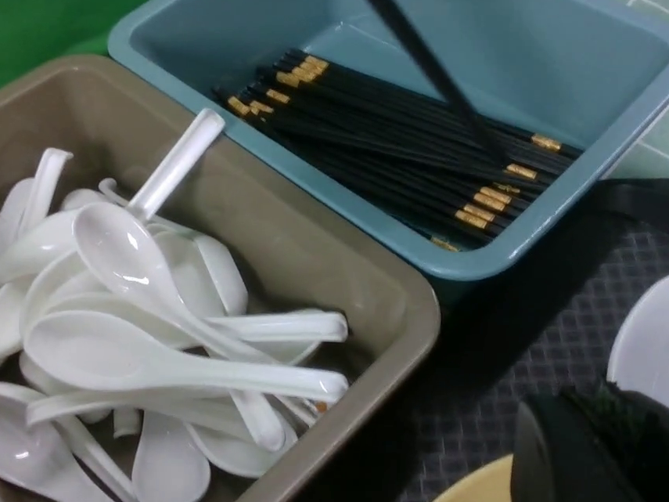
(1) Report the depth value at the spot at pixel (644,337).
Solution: From where the picture was taken, the spot at pixel (644,337) is about 0.395 m away.
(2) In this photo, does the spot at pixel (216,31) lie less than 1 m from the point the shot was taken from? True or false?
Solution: True.
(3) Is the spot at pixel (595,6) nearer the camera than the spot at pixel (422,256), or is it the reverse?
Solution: Between the spot at pixel (422,256) and the spot at pixel (595,6), the nearer to the camera turns out to be the spot at pixel (422,256).
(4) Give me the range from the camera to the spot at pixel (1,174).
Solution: From the lens, the spot at pixel (1,174) is about 0.437 m away.
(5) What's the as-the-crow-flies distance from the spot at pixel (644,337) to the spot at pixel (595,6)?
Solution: Between the spot at pixel (644,337) and the spot at pixel (595,6), the distance is 0.208 m.
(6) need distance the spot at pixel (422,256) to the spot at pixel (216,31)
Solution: The vector from the spot at pixel (422,256) to the spot at pixel (216,31) has a length of 0.258 m.
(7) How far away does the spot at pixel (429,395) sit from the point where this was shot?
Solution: In camera coordinates, the spot at pixel (429,395) has a depth of 0.394 m.
